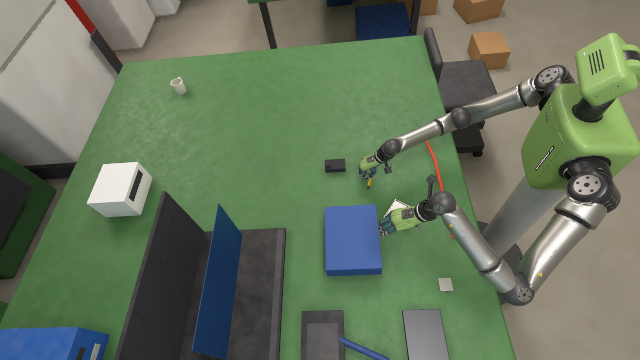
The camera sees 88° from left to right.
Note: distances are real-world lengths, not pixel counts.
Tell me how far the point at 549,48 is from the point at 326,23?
2.174 meters

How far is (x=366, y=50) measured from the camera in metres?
2.119

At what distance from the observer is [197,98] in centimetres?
203.9

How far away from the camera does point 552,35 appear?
10.407ft

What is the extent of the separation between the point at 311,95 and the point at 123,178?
1.068 m

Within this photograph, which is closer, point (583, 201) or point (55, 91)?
point (583, 201)

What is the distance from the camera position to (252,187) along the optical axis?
1.645 meters

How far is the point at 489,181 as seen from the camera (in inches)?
94.67

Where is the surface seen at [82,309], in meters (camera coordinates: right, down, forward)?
(-0.992, 0.541, 1.401)

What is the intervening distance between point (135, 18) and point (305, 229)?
3.480 meters

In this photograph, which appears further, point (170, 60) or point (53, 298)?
point (170, 60)

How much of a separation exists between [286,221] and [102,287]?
2.740 ft

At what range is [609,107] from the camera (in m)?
1.004

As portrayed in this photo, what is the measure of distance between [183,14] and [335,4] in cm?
184.4

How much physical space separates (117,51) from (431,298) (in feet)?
13.574

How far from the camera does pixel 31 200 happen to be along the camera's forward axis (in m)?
2.522

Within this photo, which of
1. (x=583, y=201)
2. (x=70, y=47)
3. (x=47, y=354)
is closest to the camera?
(x=583, y=201)

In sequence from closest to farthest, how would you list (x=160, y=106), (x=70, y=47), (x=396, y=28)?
(x=160, y=106) → (x=70, y=47) → (x=396, y=28)

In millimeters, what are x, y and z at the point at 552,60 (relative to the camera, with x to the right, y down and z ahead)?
(2076, -1067, 2994)

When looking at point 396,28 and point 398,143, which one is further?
point 396,28

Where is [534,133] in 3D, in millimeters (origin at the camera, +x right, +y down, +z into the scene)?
(755, -164, 1180)

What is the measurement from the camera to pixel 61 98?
2.547 meters

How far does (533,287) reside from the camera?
0.937 m
